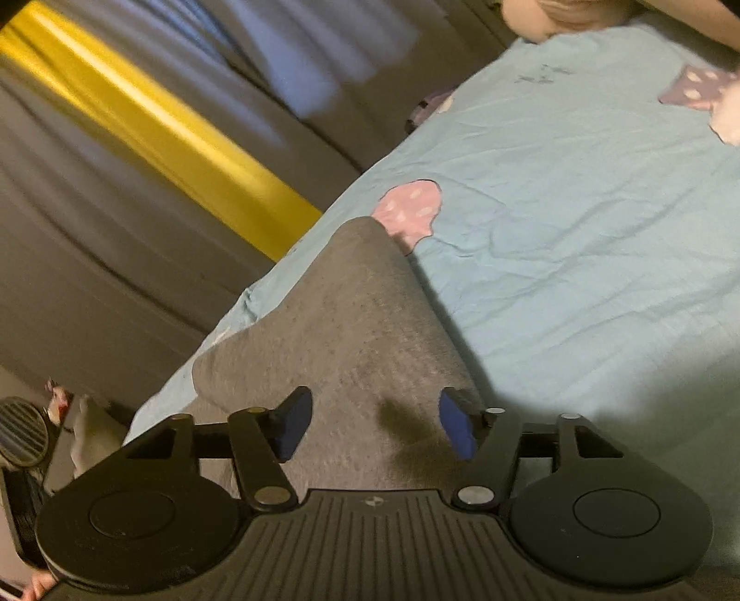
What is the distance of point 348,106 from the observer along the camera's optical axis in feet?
3.801

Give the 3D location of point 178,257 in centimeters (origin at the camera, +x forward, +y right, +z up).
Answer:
(125.6, -82.7, 24.7)

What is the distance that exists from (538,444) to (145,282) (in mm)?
1588

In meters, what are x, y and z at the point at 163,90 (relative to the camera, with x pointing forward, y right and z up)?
(0.851, -0.755, 0.801)

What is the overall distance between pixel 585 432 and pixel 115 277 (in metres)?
1.655

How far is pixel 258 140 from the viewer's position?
109.0cm

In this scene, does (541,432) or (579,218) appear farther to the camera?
(579,218)

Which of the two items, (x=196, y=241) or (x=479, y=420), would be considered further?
(x=196, y=241)

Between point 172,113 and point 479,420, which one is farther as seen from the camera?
point 172,113

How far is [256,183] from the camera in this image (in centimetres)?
118.0

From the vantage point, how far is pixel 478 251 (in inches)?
10.33

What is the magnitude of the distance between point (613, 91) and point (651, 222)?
197 mm

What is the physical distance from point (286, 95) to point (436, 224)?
1109 mm

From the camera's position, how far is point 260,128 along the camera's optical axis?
106.7 centimetres

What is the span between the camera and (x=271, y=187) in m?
1.203

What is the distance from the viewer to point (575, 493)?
0.053 m

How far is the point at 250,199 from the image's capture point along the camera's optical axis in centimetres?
121.3

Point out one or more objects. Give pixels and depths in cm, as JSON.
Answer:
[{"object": "light-blue bedsheet", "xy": [579, 222], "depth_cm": 20.1}]
